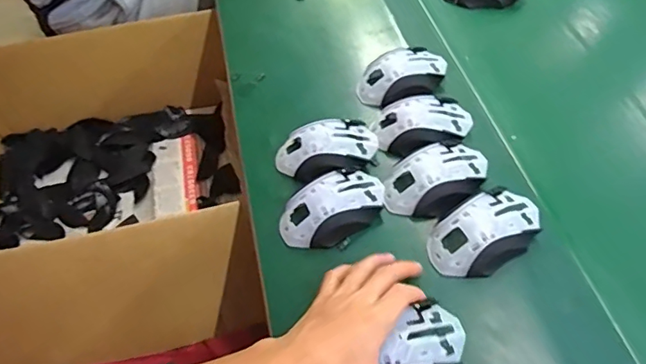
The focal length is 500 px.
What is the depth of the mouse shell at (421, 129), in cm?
57.1
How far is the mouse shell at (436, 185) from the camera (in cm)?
52.6
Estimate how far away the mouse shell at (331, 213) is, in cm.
51.8
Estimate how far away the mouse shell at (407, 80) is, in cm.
62.7
